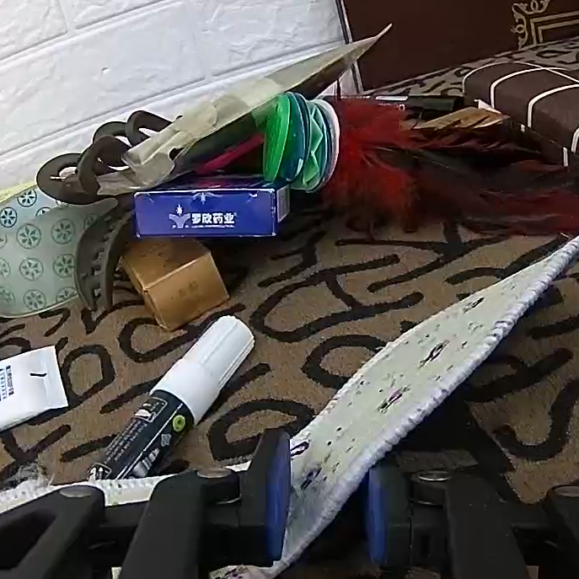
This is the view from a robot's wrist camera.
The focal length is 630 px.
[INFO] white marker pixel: (182, 397)
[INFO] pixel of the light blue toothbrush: Light blue toothbrush not visible
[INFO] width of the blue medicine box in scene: 0.8 inches
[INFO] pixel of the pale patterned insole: (418, 346)
